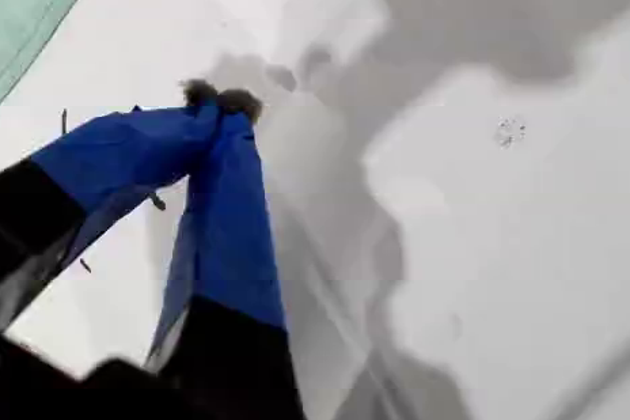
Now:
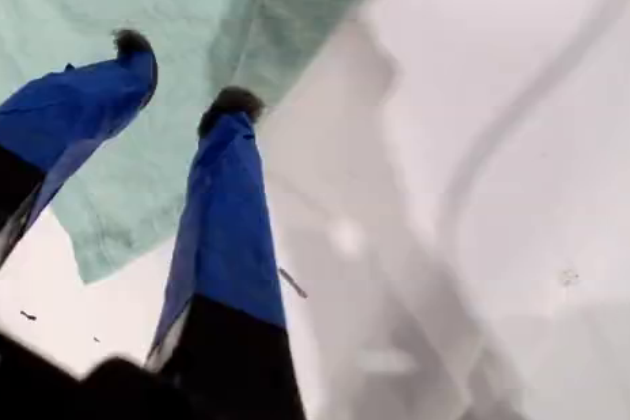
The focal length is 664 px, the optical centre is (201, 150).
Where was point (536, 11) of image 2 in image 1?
out of view
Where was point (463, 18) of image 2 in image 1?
out of view
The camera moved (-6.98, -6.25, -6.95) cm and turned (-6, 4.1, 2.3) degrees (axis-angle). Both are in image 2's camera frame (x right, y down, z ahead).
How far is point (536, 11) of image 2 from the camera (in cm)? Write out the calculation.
Same point in image 1: out of view, so can't triangulate
Estimated depth ≈ 22.3 cm
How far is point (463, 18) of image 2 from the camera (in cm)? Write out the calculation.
Same point in image 1: out of view, so can't triangulate
Estimated depth ≈ 23.4 cm
